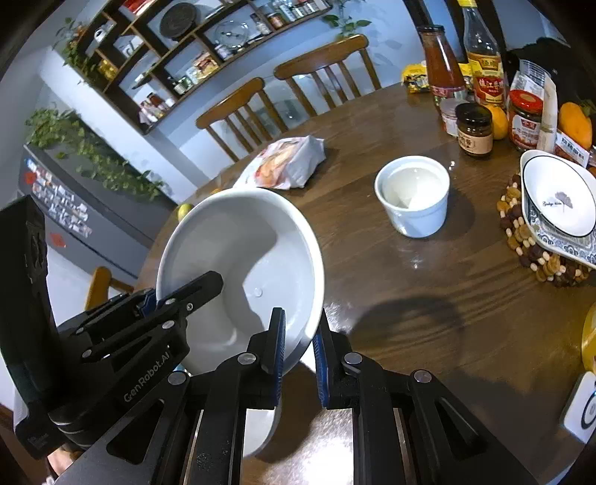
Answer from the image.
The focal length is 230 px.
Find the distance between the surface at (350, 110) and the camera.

48.5 centimetres

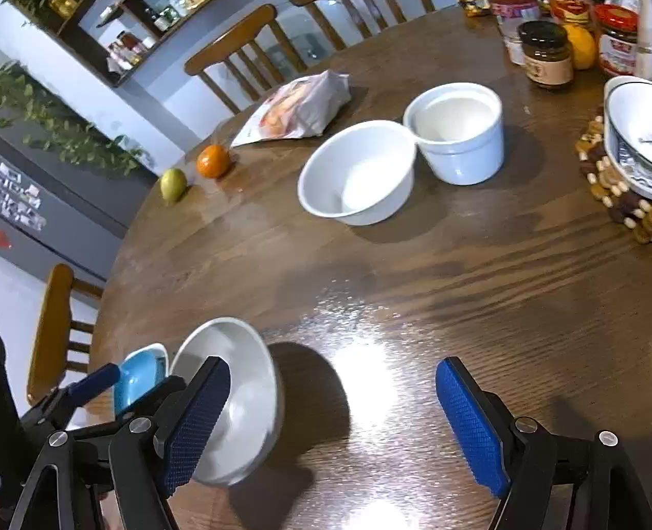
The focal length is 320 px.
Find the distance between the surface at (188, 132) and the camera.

147.3 centimetres

